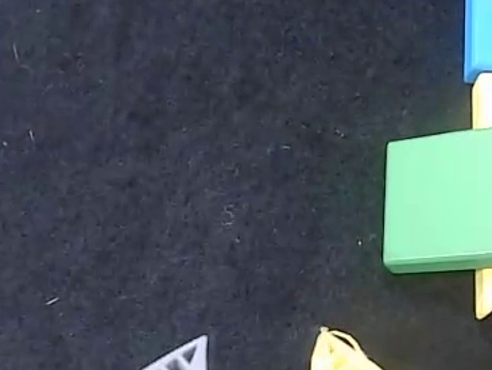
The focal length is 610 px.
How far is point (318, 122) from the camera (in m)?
0.175
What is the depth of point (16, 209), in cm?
17.1
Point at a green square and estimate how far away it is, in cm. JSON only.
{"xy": [461, 200], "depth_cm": 14.8}
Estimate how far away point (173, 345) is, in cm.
15.7
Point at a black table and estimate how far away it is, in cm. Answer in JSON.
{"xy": [31, 147], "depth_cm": 17.7}
